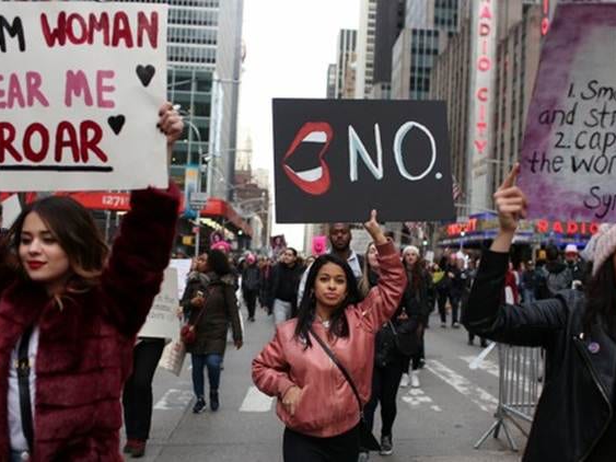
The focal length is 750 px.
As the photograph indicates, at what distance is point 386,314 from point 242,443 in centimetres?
324

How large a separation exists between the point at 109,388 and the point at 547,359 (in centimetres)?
157

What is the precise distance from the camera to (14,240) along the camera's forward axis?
9.18 feet

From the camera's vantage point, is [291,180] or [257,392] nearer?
[291,180]

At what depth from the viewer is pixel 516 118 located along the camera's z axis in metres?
65.1

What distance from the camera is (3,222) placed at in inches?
264

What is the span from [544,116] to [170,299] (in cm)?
497

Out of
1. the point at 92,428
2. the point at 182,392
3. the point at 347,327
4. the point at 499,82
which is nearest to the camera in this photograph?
the point at 92,428

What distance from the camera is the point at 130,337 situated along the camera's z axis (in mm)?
2718

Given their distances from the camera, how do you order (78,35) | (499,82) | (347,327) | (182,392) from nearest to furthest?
(78,35)
(347,327)
(182,392)
(499,82)

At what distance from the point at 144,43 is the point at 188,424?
5610 millimetres

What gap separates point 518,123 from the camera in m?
64.9

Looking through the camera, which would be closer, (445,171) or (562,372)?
(562,372)

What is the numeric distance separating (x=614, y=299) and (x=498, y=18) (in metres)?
80.2

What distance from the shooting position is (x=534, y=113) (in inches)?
115

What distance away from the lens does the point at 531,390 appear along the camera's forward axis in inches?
267

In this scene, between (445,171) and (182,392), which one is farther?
(182,392)

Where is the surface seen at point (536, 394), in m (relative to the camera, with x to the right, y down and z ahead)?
(2.07, 1.48, 6.76)

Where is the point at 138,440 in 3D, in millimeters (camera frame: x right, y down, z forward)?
(-1456, 1800, 6498)

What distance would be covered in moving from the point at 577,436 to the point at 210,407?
6.65 m

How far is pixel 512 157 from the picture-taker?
66182 millimetres

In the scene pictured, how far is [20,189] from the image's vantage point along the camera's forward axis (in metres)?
3.00

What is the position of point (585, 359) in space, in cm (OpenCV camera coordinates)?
(93, 43, 251)
